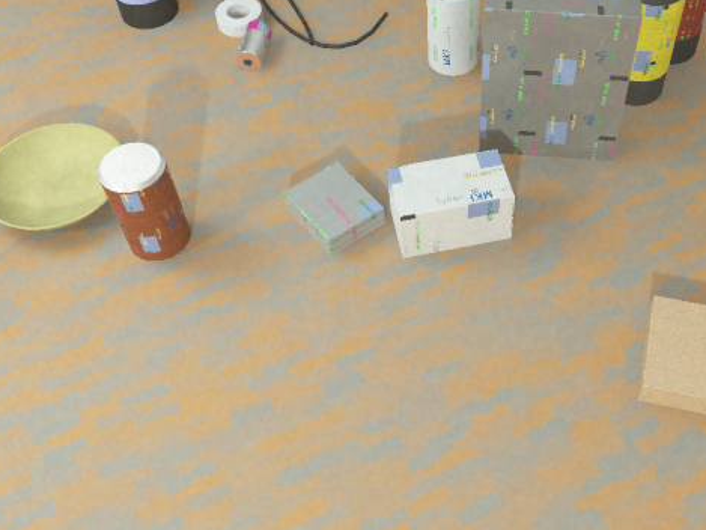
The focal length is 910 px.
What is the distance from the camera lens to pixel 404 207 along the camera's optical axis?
3.040ft

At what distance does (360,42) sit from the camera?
3.899 feet

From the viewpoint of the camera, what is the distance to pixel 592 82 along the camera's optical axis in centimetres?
94.4

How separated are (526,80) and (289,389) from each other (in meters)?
0.405

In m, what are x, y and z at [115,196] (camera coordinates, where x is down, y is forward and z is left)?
(-0.067, 0.914, 0.230)

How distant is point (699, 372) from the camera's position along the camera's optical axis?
32.75 inches

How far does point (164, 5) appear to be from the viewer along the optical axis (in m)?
1.219

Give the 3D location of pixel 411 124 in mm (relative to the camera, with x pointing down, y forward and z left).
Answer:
(-170, 1094, -71)

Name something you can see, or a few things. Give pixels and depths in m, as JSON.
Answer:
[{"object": "battery", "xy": [253, 45], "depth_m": 1.151}, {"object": "jar", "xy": [453, 15], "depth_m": 1.056}, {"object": "box", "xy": [334, 208], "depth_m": 0.989}]

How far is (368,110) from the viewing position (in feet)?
3.653

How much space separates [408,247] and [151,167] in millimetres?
271

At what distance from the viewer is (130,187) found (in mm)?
904

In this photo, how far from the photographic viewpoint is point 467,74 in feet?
3.735

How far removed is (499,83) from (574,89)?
0.081 meters
